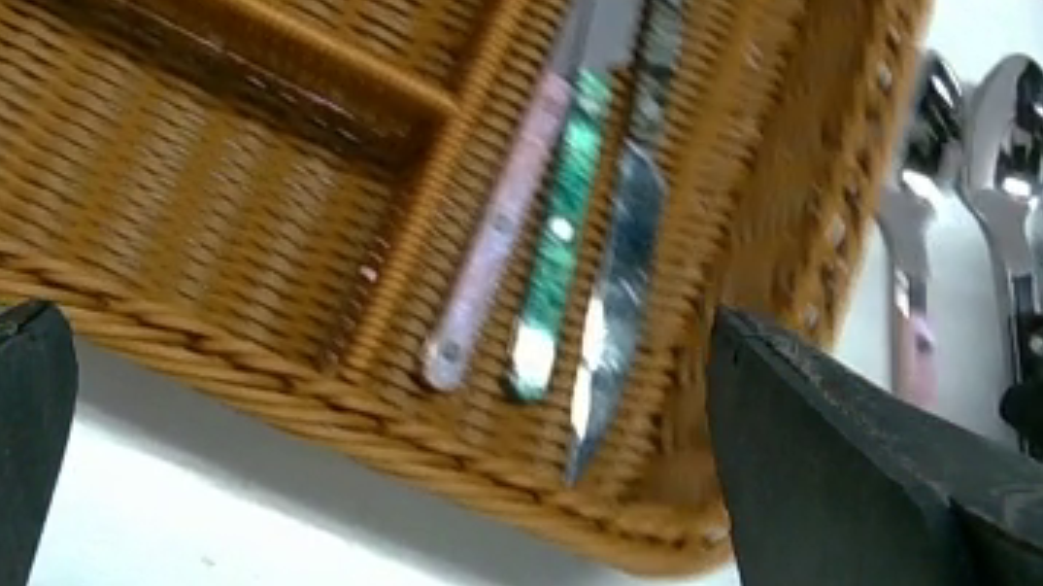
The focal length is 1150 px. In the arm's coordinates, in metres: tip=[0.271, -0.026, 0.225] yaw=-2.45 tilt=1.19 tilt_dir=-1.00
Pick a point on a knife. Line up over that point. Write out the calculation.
Knife: at (619, 293)
Going straight down, the gripper lands at: (212, 448)
Gap right in the picture ≈ 0.129 m
Gap up in the picture ≈ 0.053 m
Picture right, in the arm's axes = (cos(yaw), sin(yaw)) = (cos(-2.45), sin(-2.45)) = (-0.770, -0.638)
Picture up, in the arm's axes = (-sin(yaw), cos(yaw)) = (0.638, -0.770)
Move = gap right × picture right + gap up × picture up = 0.129 × (-0.770, -0.638) + 0.053 × (0.638, -0.770) = (-0.066, -0.123) m
Target = tip + move = (0.271, -0.026) + (-0.066, -0.123) = (0.205, -0.149) m
Length of the move = √((-0.066)² + (-0.123)²) = 0.140 m
Already lined up (within 0.02 m)? 0.140 ≥ 0.02, so no
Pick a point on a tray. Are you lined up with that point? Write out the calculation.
Tray: at (187, 30)
Going straight down, the gripper lands at: (212, 448)
Gap right in the picture ≈ -0.017 m
Gap up in the picture ≈ 0.123 m
Picture right, in the arm's axes = (cos(yaw), sin(yaw)) = (cos(-2.45), sin(-2.45)) = (-0.770, -0.638)
Picture up, in the arm's axes = (-sin(yaw), cos(yaw)) = (0.638, -0.770)
Move = gap right × picture right + gap up × picture up = -0.017 × (-0.770, -0.638) + 0.123 × (0.638, -0.770) = (0.092, -0.084) m
Target = tip + move = (0.271, -0.026) + (0.092, -0.084) = (0.363, -0.110) m
Length of the move = √(0.092² + (-0.084)²) = 0.125 m
Lined up (within 0.02 m)? 0.125 ≥ 0.02, so no
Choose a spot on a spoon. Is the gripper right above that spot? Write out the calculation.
Spoon: at (1009, 161)
Going straight down, the gripper lands at: (212, 448)
Gap right in the picture ≈ 0.293 m
Gap up in the picture ≈ 0.111 m
Picture right, in the arm's axes = (cos(yaw), sin(yaw)) = (cos(-2.45), sin(-2.45)) = (-0.770, -0.638)
Picture up, in the arm's axes = (-sin(yaw), cos(yaw)) = (0.638, -0.770)
Move = gap right × picture right + gap up × picture up = 0.293 × (-0.770, -0.638) + 0.111 × (0.638, -0.770) = (-0.155, -0.272) m
Target = tip + move = (0.271, -0.026) + (-0.155, -0.272) = (0.116, -0.298) m
Length of the move = √((-0.155)² + (-0.272)²) = 0.313 m
Lined up (within 0.02 m)? 0.313 ≥ 0.02, so no
